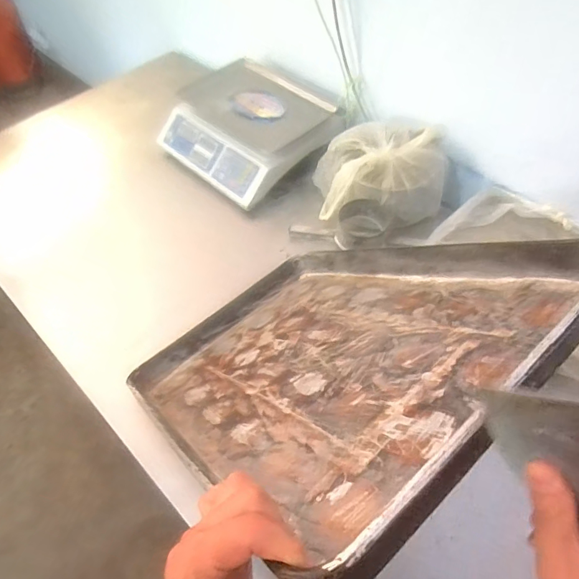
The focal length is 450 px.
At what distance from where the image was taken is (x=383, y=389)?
1.477 feet

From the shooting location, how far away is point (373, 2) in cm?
91.4

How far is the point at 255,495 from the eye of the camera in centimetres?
28.8

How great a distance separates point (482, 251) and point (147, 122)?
0.931 m

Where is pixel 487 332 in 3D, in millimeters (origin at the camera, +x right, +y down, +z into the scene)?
(198, 43, 450)

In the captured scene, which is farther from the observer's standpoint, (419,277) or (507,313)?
(419,277)

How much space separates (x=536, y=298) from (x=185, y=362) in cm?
55.6

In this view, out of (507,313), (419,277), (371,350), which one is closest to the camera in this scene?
(507,313)

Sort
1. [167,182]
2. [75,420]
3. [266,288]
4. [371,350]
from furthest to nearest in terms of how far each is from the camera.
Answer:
[75,420], [167,182], [266,288], [371,350]

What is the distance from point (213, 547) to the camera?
265 mm

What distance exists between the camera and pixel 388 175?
883mm

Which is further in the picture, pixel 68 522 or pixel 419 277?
pixel 68 522

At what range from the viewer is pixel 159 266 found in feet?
3.419

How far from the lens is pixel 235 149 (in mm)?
1007

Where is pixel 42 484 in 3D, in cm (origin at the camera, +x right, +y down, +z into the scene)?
(-79.3, 62.5, 144.6)

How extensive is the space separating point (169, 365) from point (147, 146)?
601 mm

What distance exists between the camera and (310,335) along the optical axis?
0.650 m

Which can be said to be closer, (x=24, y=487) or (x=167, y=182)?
(x=167, y=182)

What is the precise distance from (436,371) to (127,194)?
91.8 centimetres

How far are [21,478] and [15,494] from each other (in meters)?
0.046

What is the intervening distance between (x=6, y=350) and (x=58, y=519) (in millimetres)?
644

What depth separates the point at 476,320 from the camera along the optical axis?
1.568 ft

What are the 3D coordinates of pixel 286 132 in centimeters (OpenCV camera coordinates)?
(-0.8, -35.3, 101.2)
